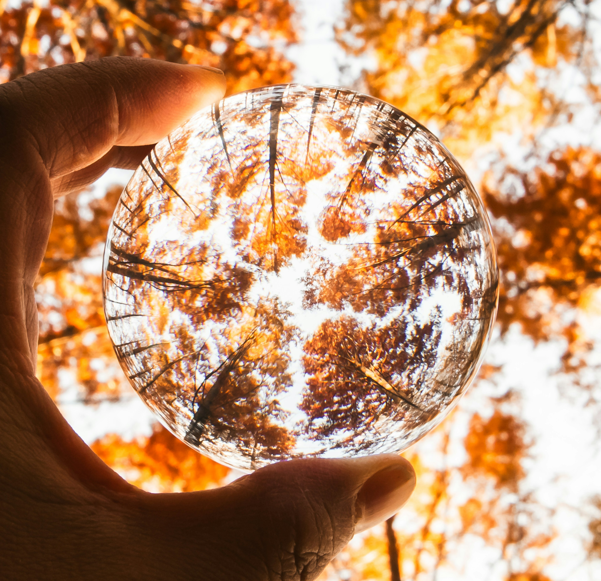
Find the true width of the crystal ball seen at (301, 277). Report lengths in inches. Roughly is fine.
3
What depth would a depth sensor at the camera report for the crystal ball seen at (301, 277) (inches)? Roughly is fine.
5
